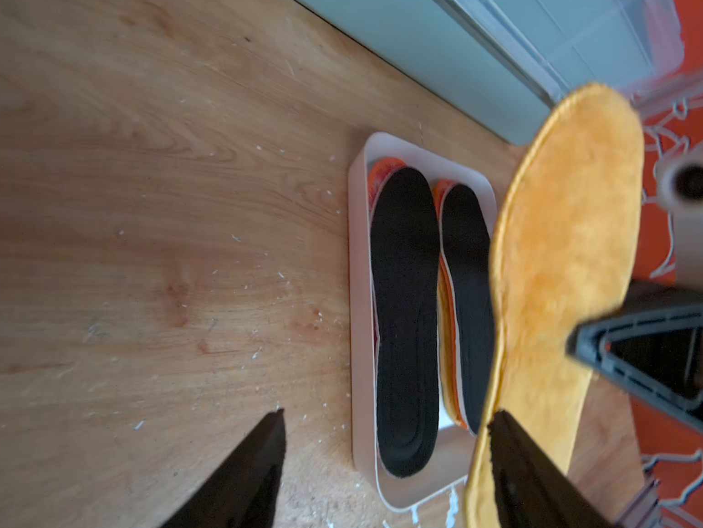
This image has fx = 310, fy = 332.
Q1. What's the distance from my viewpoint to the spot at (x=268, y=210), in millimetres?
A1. Roughly 236 millimetres

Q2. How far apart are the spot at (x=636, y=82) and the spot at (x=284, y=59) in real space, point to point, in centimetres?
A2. Roughly 38.3 centimetres

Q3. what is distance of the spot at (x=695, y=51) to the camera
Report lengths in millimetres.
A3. Roughly 495 millimetres

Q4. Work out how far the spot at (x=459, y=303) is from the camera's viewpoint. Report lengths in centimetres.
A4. Roughly 29.6 centimetres

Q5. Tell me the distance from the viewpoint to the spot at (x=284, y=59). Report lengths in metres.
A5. Roughly 0.263 metres

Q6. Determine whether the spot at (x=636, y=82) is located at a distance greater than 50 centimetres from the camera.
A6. No

